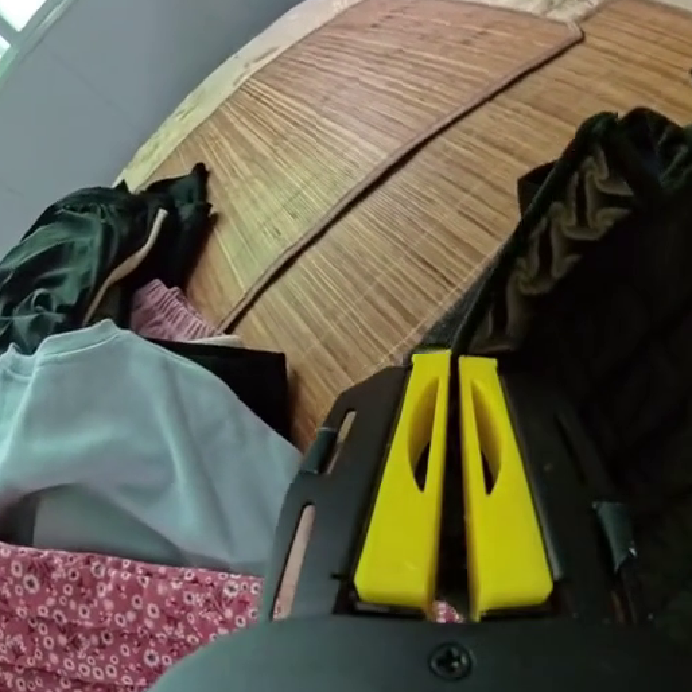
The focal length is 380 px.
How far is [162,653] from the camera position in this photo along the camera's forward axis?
0.210 meters

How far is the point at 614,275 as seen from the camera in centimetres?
20.4

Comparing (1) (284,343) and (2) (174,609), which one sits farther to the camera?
(1) (284,343)

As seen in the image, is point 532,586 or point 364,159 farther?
point 364,159

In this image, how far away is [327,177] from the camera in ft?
1.412

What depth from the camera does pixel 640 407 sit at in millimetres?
177

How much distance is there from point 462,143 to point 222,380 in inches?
12.87

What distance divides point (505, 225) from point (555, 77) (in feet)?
0.772

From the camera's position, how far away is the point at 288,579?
65 millimetres

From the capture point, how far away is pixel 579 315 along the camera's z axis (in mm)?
212

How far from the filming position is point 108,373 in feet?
0.940

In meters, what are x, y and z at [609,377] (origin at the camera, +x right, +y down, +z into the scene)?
(0.159, 0.018, 0.193)

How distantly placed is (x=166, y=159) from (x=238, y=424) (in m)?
0.719

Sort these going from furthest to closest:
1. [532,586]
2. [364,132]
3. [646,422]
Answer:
1. [364,132]
2. [646,422]
3. [532,586]

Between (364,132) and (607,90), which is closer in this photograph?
(607,90)

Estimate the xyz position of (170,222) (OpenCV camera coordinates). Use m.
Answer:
(-0.254, -0.170, 0.506)

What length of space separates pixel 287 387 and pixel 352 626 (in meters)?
0.308

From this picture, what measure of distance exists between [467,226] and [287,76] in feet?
1.850

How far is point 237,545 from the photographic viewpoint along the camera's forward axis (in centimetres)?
25.7

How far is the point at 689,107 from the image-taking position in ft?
0.782

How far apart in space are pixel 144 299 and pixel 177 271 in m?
0.066

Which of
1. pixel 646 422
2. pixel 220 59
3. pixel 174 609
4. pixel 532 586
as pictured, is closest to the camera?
pixel 532 586

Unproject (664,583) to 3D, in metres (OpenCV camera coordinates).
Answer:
(0.171, 0.137, 0.135)
